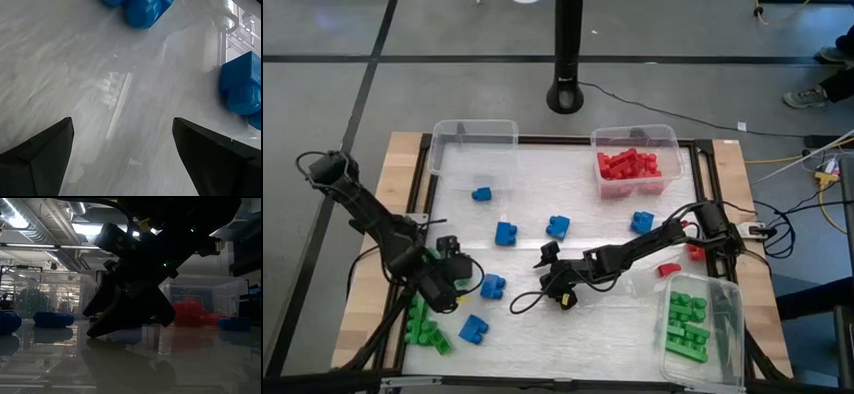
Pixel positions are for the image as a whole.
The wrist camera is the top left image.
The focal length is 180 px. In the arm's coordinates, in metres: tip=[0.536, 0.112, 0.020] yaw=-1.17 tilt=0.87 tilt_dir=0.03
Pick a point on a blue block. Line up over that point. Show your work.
Blue block: pixel (250, 89)
Going straight down, the gripper lands at: (112, 133)
Offset right in the image ≈ 0.130 m
Offset up in the image ≈ 0.046 m
Image right, in the arm's axes = (cos(yaw), sin(yaw)) = (cos(-1.17), sin(-1.17)) = (0.390, -0.921)
Image up, in the arm's axes = (-sin(yaw), cos(yaw)) = (0.921, 0.390)
Move = offset right × image right + offset up × image up = 0.130 × (0.390, -0.921) + 0.046 × (0.921, 0.390) = (0.093, -0.102) m
Goal = tip + move = (0.536, 0.112) + (0.093, -0.102) = (0.629, 0.010) m
Distance to move = √(0.093² + (-0.102)²) = 0.138 m
Lined up already (within 0.02 m)? 0.138 ≥ 0.02, so no
